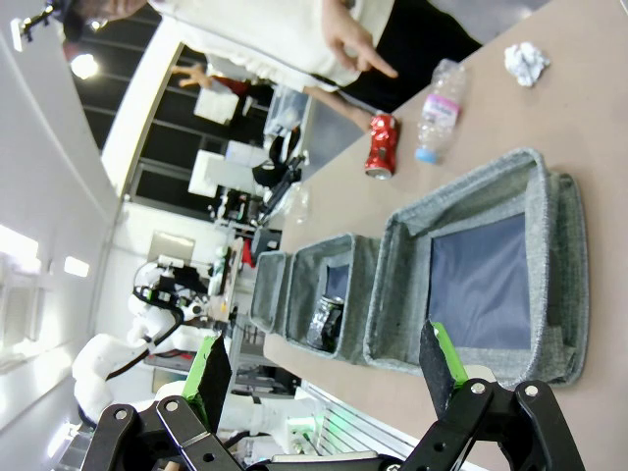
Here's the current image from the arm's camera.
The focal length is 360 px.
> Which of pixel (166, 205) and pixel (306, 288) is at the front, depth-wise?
That would be pixel (306, 288).
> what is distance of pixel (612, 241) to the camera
That's 25.3 cm.
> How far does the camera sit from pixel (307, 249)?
It's 80.9 cm away.
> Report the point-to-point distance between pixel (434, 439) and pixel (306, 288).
The distance is about 77.0 cm.
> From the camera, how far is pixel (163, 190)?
The depth is 477.4 cm.
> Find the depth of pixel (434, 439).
I'd estimate 7.9 cm.
